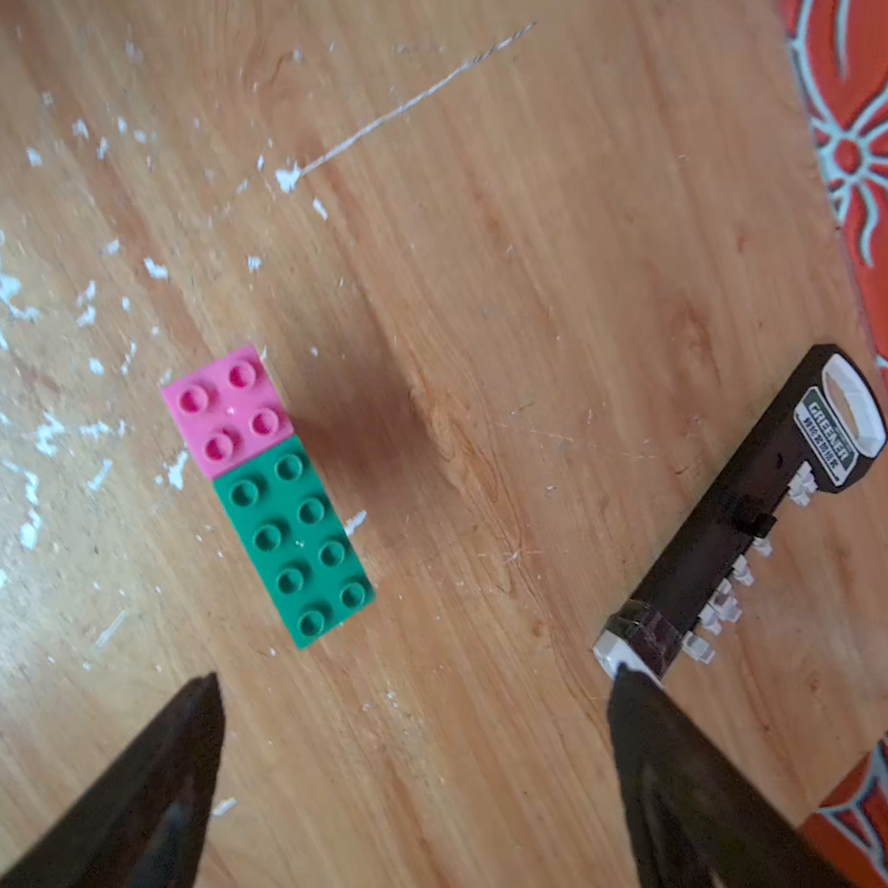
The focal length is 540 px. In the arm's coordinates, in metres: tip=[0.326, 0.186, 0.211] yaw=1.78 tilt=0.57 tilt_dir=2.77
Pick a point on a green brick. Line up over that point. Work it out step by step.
Green brick: pixel (275, 499)
Going straight down, the gripper lands at: (327, 552)
Offset right in the picture ≈ -0.017 m
Offset up in the picture ≈ 0.017 m
Picture right, in the arm's axes = (cos(yaw), sin(yaw)) = (cos(1.78), sin(1.78)) = (-0.208, 0.978)
Picture up, in the arm's axes = (-sin(yaw), cos(yaw)) = (-0.978, -0.208)
Move = offset right · picture right + offset up · picture up = -0.017 · (-0.208, 0.978) + 0.017 · (-0.978, -0.208) = (-0.013, -0.020) m
Goal = tip + move = (0.326, 0.186) + (-0.013, -0.020) = (0.313, 0.166) m
Length of the move = √((-0.013)² + (-0.020)²) = 0.024 m
Lined up already (within 0.02 m)? 0.024 ≥ 0.02, so no
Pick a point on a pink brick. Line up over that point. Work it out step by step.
Pink brick: pixel (226, 404)
Going straight down, the gripper lands at: (327, 552)
Offset right in the picture ≈ -0.033 m
Offset up in the picture ≈ 0.047 m
Picture right, in the arm's axes = (cos(yaw), sin(yaw)) = (cos(1.78), sin(1.78)) = (-0.208, 0.978)
Picture up, in the arm's axes = (-sin(yaw), cos(yaw)) = (-0.978, -0.208)
Move = offset right · picture right + offset up · picture up = -0.033 · (-0.208, 0.978) + 0.047 · (-0.978, -0.208) = (-0.039, -0.042) m
Goal = tip + move = (0.326, 0.186) + (-0.039, -0.042) = (0.287, 0.144) m
Length of the move = √((-0.039)² + (-0.042)²) = 0.057 m
Lined up already (within 0.02 m)? 0.057 ≥ 0.02, so no
